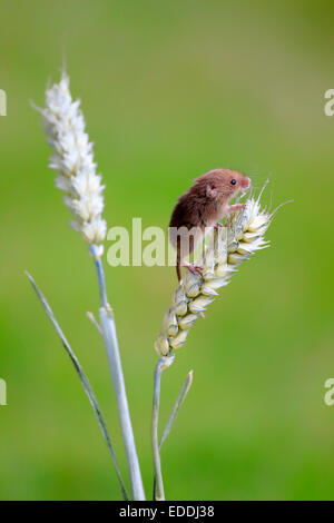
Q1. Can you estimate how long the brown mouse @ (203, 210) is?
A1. 5.7 cm.

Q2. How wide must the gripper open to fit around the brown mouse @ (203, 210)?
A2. 2.2 cm.

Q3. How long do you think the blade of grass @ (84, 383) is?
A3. 10.7 cm.

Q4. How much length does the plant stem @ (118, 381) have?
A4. 10.6 cm.

